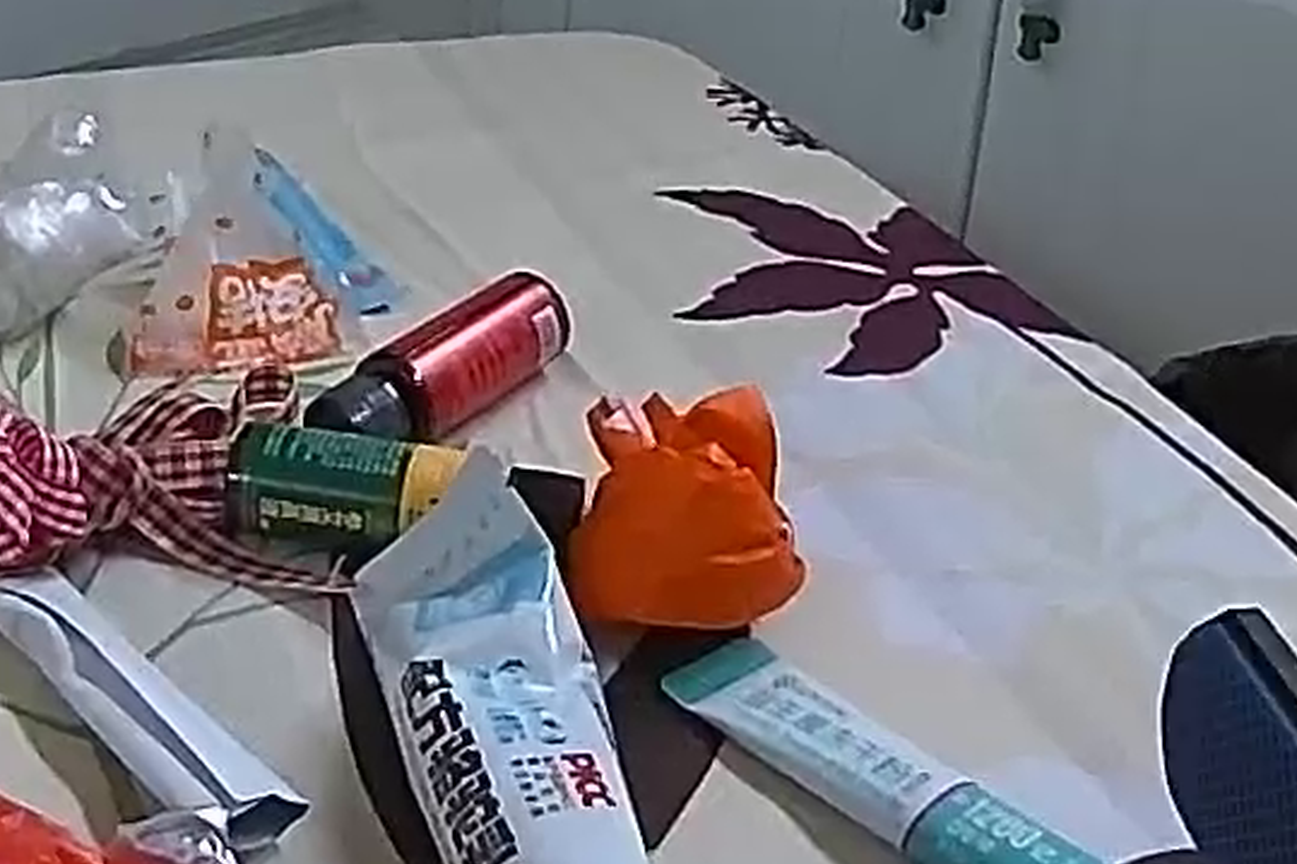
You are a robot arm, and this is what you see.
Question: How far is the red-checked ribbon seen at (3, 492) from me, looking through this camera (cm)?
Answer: 25.7 centimetres

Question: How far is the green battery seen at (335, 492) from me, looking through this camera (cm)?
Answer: 28.2 centimetres

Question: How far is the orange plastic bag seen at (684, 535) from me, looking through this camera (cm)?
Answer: 25.6 centimetres

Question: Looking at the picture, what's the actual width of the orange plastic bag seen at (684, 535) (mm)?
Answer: 36 millimetres

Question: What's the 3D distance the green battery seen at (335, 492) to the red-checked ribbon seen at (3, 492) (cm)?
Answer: 6.5 centimetres

